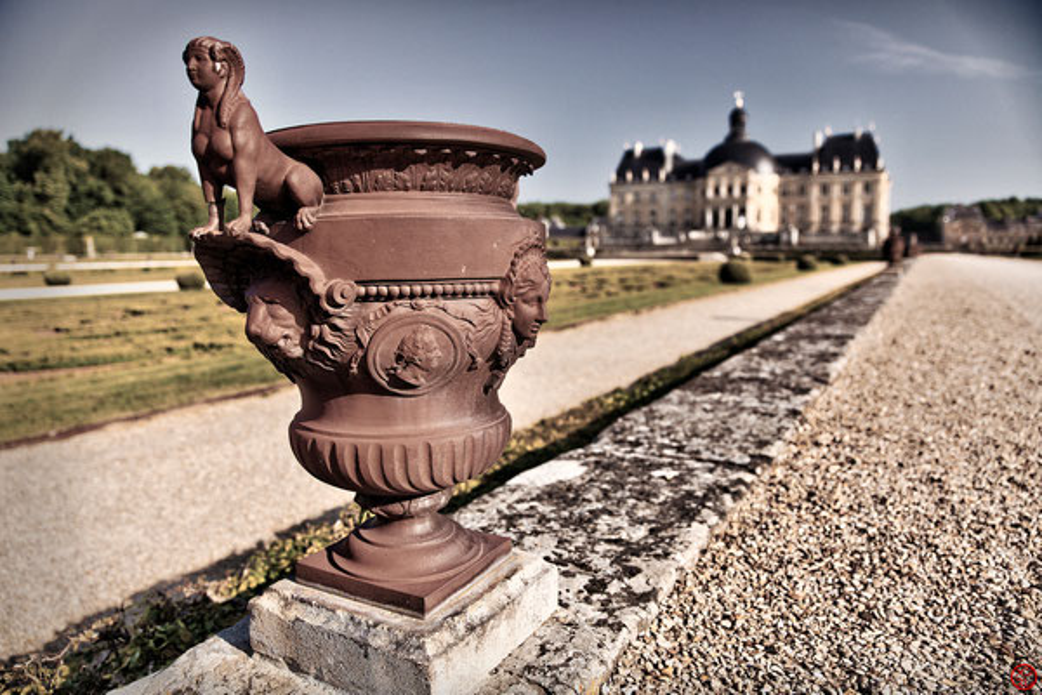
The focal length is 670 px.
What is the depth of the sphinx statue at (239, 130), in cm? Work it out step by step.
Opposite edges: (230, 42), (230, 235)
True size ~ 37.7 cm
Apparent size = 235 - 42 = 193 px
Depth = focal length * true size / apparent size = 670 * 37.7 / 193 = 130.9 cm
